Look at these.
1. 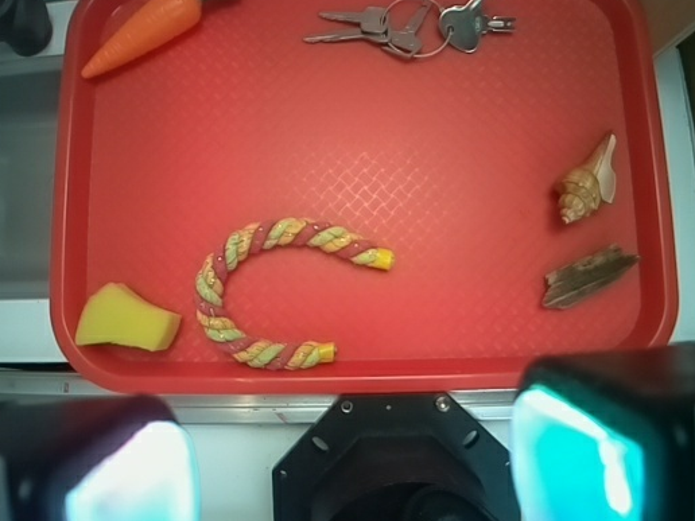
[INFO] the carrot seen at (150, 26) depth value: 0.302 m
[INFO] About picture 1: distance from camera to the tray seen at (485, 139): 0.307 m
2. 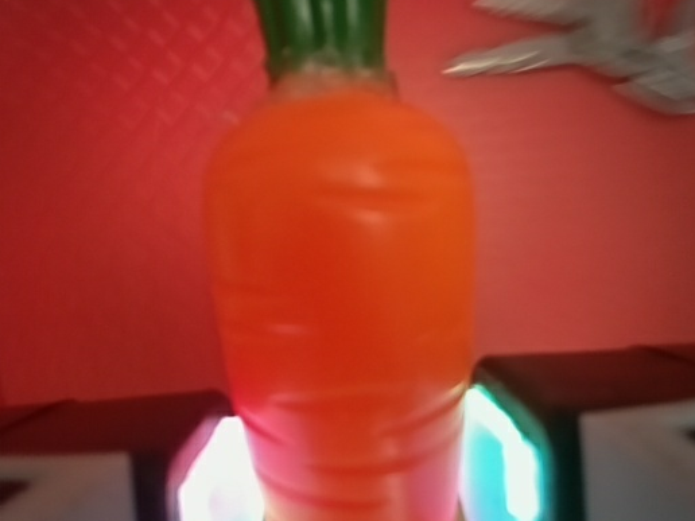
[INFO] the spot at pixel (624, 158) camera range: 0.144 m
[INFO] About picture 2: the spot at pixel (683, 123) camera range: 0.143 m
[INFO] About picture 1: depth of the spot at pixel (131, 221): 0.303 m
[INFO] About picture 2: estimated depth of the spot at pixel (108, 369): 0.148 m
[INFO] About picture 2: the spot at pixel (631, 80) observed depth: 0.140 m
